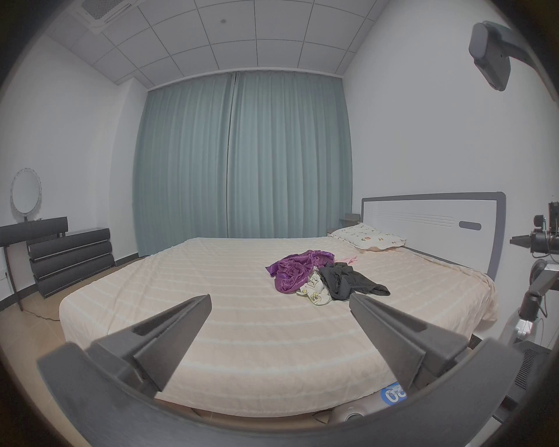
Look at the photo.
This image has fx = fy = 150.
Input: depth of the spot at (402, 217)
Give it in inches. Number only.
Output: 42
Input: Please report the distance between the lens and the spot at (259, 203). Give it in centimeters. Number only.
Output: 192
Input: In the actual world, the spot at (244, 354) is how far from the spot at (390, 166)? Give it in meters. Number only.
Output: 1.71
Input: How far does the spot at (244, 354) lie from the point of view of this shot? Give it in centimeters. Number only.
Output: 29
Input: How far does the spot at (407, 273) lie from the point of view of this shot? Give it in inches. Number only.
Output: 25
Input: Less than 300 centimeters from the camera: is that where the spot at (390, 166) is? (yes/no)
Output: Yes
